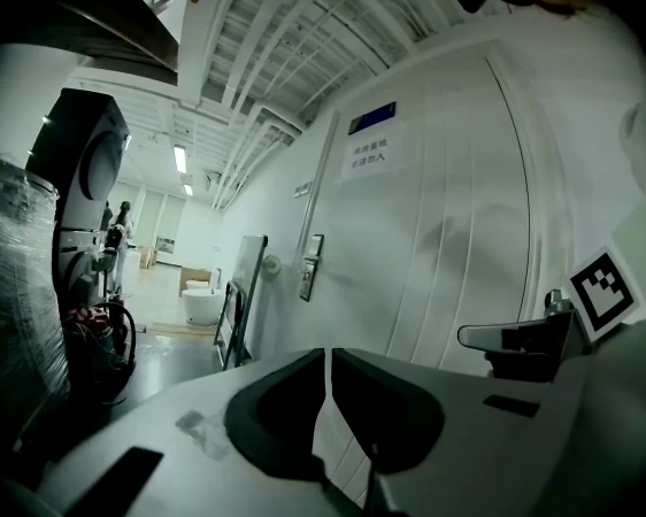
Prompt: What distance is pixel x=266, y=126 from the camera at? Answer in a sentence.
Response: Measured from the camera, pixel x=266, y=126 is 148 cm away.

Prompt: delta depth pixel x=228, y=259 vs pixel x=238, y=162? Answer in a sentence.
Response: With pixel x=238, y=162 set to zero depth, pixel x=228, y=259 sits at 62 cm.

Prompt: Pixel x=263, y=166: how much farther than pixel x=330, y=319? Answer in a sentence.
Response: Pixel x=263, y=166 is more remote from the camera than pixel x=330, y=319 by 171 cm.

